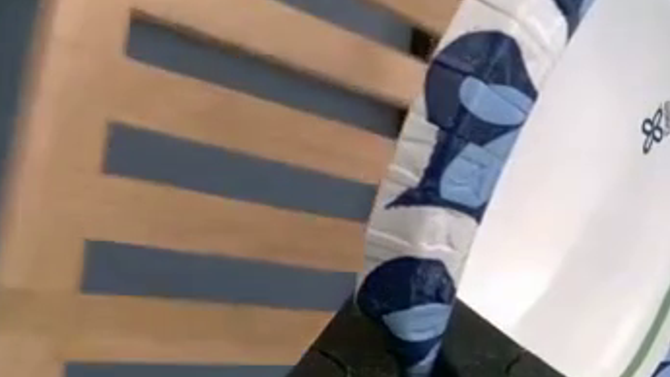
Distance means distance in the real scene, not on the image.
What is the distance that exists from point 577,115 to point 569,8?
0.083 metres

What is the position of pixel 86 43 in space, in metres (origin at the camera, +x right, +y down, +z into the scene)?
(-0.052, -0.030, 0.130)

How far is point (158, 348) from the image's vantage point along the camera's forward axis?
14.2cm

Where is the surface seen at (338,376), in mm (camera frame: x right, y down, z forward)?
(0, 20, 68)

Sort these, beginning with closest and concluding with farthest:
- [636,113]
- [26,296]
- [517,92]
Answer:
[517,92]
[26,296]
[636,113]

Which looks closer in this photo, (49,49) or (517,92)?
(517,92)

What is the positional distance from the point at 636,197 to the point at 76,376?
147mm

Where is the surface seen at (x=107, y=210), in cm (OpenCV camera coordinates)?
(-4.8, 0.5, 13.3)

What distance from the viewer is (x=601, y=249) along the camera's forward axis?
0.169 metres

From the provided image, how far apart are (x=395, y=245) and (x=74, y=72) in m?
0.086

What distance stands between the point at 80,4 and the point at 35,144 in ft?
0.100

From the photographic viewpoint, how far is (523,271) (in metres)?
0.154

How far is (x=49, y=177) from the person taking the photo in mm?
127

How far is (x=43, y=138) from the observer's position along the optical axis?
126 mm

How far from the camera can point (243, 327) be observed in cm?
15.5

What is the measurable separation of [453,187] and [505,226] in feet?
0.253

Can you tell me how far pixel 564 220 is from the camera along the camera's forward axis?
0.159 m

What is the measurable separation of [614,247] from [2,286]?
0.491ft

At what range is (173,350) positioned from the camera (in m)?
0.144

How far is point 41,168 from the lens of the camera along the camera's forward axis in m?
0.126

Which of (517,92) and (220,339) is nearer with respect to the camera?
(517,92)

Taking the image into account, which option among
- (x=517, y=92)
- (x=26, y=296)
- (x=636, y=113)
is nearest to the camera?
(x=517, y=92)

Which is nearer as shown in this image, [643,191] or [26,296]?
[26,296]
